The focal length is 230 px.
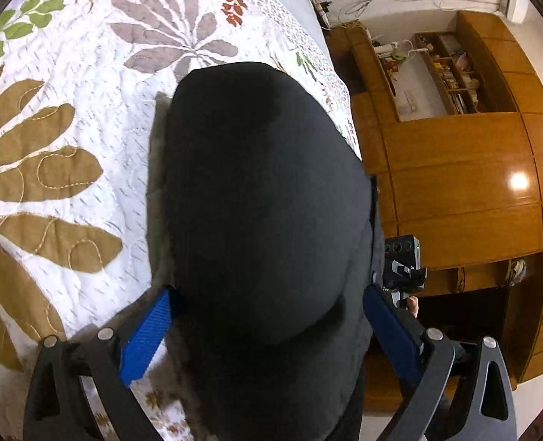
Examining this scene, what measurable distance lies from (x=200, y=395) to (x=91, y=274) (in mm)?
94

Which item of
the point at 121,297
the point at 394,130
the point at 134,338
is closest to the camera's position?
the point at 134,338

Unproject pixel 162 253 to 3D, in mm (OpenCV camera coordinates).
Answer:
(-61, 19, 118)

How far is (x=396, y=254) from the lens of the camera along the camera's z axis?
43.2cm

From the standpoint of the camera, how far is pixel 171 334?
10.6cm

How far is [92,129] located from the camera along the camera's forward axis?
8.6 cm

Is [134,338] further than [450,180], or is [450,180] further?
[450,180]

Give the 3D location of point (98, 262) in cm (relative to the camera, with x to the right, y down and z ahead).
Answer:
(-8.0, 1.9, 8.3)

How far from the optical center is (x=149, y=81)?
0.388ft

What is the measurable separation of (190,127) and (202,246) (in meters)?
0.061

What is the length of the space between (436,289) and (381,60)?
2.282 metres

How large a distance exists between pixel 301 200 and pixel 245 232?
29mm

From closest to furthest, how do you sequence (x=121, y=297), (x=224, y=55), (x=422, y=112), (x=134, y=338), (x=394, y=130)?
(x=134, y=338), (x=121, y=297), (x=224, y=55), (x=394, y=130), (x=422, y=112)

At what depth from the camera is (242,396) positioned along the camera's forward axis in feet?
0.296

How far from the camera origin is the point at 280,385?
0.296ft

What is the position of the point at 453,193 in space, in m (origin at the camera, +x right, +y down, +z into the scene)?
(1.349, -0.205, 1.301)

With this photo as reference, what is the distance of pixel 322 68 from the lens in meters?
0.473

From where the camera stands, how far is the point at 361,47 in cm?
154.6

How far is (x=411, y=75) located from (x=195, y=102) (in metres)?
2.807

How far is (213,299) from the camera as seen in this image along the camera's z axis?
99mm

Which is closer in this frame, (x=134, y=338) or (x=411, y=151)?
(x=134, y=338)

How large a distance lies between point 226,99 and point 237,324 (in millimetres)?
109

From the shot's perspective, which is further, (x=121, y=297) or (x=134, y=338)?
(x=121, y=297)
